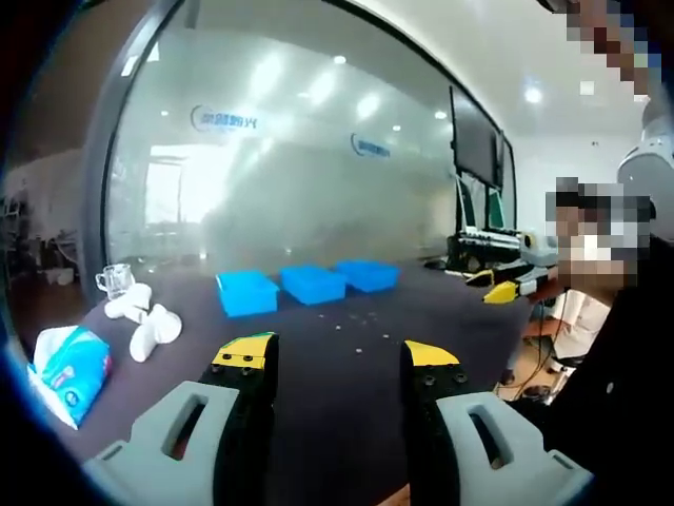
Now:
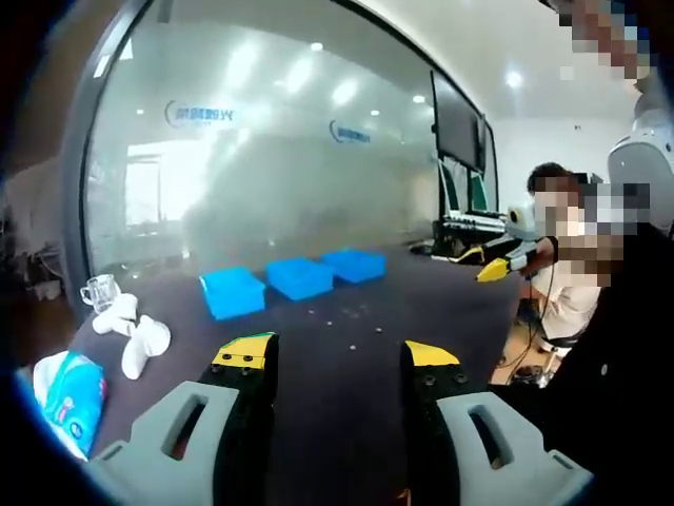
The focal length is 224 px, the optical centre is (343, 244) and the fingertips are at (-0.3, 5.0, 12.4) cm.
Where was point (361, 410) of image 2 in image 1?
[360, 410]
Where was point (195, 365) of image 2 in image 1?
[202, 358]
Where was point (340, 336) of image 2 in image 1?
[347, 340]
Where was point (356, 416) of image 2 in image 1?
[357, 417]
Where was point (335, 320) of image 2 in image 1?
[343, 325]
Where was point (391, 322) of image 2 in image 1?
[398, 330]
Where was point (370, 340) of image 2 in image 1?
[376, 344]
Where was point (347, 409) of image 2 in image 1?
[346, 408]
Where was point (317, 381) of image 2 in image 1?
[320, 379]
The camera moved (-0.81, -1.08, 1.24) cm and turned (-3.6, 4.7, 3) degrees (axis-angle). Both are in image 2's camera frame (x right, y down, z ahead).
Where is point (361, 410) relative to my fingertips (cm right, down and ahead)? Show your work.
Match in image 1: (360, 410)
Lens distortion: too large to triangulate
Depth by eye ~ 18.0 cm
Right of the camera ~ 1.8 cm
Down from the camera ~ 16.8 cm
From the fingertips = (right, down, depth) - fingertips = (1.8, 16.8, 18.0) - (-0.3, 5.0, 12.4) = (2.1, 11.8, 5.6) cm
Is that point where the fingertips would close? no
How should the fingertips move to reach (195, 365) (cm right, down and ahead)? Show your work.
Match in image 1: (202, 358)
Lens distortion: too large to triangulate
Depth by eye ~ 22.3 cm
Right of the camera ~ -20.3 cm
Down from the camera ~ 16.6 cm
From the fingertips = (right, down, depth) - fingertips = (-20.3, 16.6, 22.3) - (-0.3, 5.0, 12.4) = (-20.0, 11.6, 9.9) cm
Is that point where the fingertips would close? no
